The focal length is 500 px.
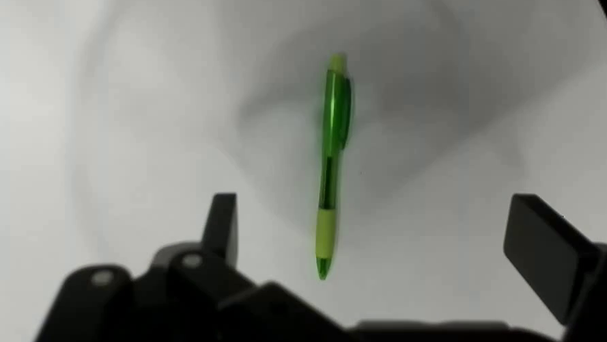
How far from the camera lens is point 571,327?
9.1 cm

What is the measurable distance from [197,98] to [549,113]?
204mm

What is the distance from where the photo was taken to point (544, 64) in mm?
289

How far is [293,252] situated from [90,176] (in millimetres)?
125

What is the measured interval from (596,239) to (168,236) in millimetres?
274

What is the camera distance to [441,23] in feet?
0.882

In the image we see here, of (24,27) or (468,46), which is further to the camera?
(468,46)

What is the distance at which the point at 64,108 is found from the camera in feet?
0.839

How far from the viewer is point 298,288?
312mm

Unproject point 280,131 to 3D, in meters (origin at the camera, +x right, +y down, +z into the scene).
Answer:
(-0.013, -0.022, 0.275)

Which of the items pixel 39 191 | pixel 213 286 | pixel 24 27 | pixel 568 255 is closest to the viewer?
pixel 213 286

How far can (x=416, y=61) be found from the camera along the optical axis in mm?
274

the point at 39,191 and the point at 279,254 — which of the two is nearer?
the point at 39,191

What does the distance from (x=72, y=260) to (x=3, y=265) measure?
0.127ft

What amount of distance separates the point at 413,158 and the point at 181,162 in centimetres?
13.2

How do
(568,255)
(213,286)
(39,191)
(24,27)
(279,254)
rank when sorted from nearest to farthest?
(213,286) < (568,255) < (24,27) < (39,191) < (279,254)

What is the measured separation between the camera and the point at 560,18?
0.279m

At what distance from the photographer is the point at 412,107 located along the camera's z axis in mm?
282

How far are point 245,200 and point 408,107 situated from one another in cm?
10.6

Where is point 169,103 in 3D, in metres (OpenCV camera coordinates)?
(-0.071, -0.036, 0.262)

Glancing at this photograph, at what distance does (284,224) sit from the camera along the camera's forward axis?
11.61 inches

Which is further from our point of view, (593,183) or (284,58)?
(593,183)

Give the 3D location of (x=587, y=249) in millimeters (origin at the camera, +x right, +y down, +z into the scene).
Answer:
(71, 20, 131)
